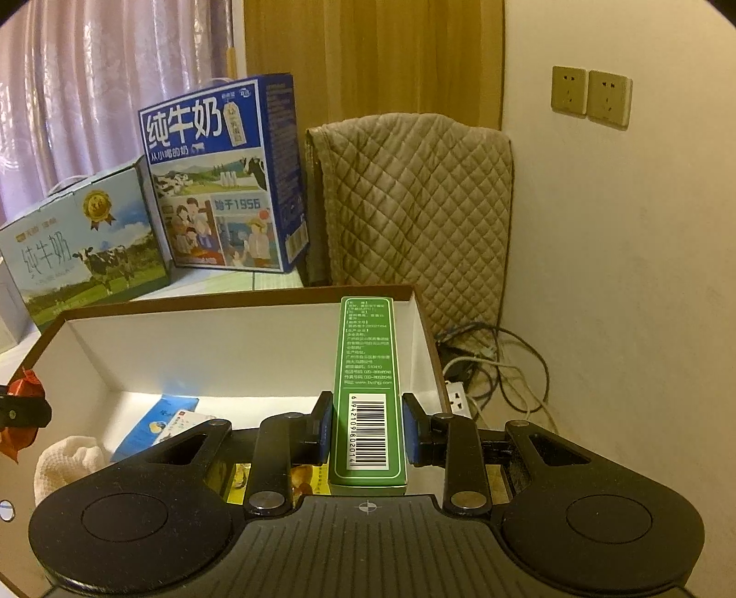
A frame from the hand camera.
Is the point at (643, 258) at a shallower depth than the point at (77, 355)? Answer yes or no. no
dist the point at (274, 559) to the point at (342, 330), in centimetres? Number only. 12.4
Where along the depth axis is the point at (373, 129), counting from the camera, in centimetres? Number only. 50.7
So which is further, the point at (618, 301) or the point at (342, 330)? point at (618, 301)
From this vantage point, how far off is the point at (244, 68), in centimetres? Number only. 41.9
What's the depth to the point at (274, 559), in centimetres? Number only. 4.2
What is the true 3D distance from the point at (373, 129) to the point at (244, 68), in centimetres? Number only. 24.1
